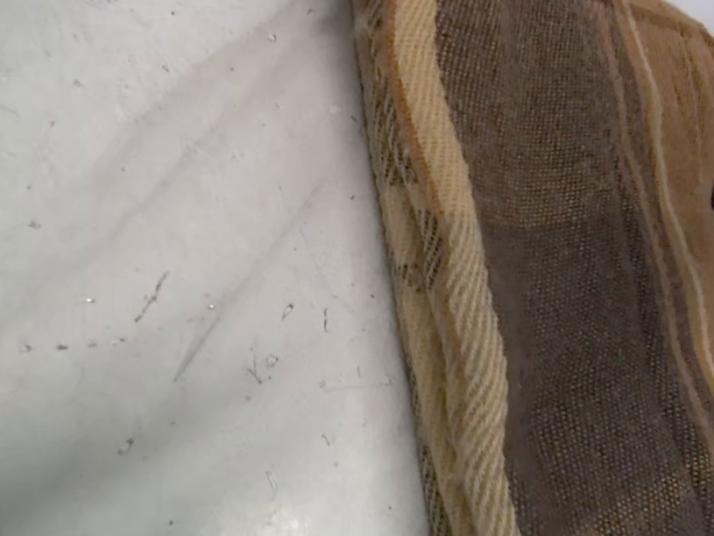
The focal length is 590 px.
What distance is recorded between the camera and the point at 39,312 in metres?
0.115

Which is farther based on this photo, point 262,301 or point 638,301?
point 638,301

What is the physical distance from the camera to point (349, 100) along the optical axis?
187 millimetres

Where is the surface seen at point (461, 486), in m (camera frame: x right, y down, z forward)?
(0.027, 0.054, 0.164)

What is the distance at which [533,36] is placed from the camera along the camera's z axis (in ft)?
0.703

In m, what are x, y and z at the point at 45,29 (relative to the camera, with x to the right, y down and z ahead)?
(-0.072, -0.051, 0.126)

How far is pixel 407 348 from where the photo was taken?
17.8 centimetres

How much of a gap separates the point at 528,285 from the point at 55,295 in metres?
0.139

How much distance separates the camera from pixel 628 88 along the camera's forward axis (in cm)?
25.3

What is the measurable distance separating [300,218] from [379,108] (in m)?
0.040

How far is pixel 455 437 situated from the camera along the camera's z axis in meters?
0.165

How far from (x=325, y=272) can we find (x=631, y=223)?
0.437ft

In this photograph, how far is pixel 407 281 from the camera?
0.575 feet

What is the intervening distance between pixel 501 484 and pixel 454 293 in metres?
0.050

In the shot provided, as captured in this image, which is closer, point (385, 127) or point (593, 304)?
point (385, 127)

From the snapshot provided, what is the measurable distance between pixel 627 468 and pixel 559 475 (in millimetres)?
36

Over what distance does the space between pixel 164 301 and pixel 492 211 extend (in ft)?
0.340

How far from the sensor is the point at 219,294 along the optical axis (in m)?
0.145

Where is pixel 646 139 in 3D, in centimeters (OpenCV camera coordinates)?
(11.8, -5.0, 25.5)

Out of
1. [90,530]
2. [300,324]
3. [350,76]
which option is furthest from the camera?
[350,76]

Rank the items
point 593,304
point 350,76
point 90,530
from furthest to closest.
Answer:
point 593,304
point 350,76
point 90,530

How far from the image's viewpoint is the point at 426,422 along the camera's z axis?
17.3cm
